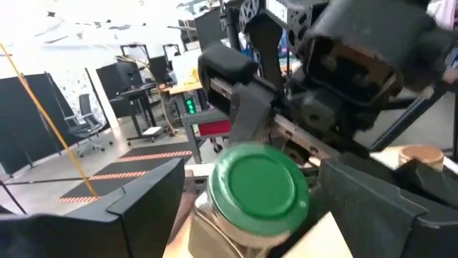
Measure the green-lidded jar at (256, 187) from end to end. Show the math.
Actual size ≈ 4.5 cm
Opposite edges: (240, 144), (277, 244)
Size in the image = √((277 - 240)² + (244 - 144)²) = 107 px
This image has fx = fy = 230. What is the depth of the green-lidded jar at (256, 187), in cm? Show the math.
Depth = focal length · actual size / size in the image = 230 · 4.5 / 107 = 9.7 cm
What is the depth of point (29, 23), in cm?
447.1
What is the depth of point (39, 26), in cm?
456.4
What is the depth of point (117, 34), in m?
4.95
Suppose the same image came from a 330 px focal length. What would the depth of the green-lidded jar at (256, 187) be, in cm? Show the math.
Depth = focal length · actual size / size in the image = 330 · 4.5 / 107 = 13.9 cm
